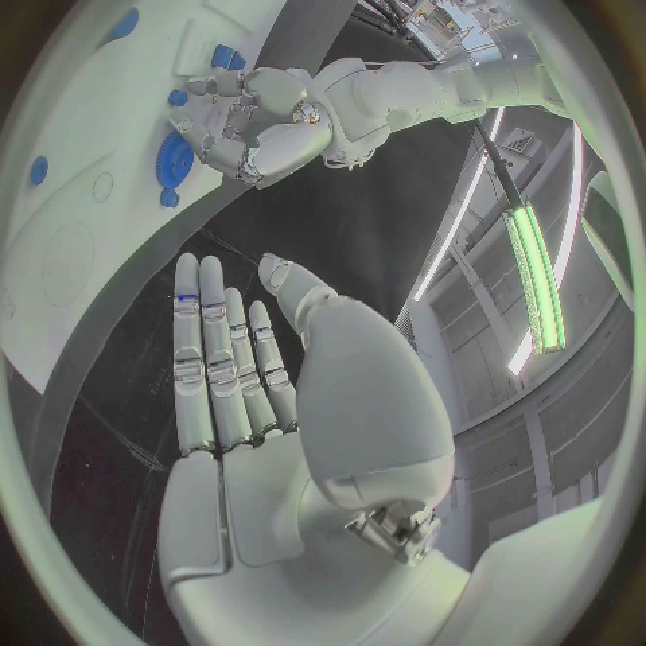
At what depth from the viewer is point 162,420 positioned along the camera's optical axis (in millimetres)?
477

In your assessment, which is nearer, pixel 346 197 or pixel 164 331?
pixel 164 331

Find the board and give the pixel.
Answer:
(127, 127)

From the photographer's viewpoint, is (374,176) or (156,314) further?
(374,176)

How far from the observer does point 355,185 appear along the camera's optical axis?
2.470 feet

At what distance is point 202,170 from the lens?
21.9 cm

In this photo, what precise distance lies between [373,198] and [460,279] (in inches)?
96.65

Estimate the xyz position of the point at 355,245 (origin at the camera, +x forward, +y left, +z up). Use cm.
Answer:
(91.6, -20.8, 32.5)

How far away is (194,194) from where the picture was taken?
234 mm

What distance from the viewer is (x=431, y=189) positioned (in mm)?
769

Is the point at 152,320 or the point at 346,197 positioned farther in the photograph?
the point at 346,197

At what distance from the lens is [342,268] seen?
3.212 ft

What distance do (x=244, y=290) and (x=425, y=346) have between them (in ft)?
6.20

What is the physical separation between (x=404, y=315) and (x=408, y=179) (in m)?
1.26

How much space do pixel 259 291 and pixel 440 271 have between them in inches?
115.56

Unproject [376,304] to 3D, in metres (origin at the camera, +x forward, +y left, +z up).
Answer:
(1.132, -0.383, 0.090)

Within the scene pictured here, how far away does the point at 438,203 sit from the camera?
0.81m

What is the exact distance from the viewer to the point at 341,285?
1.04 m
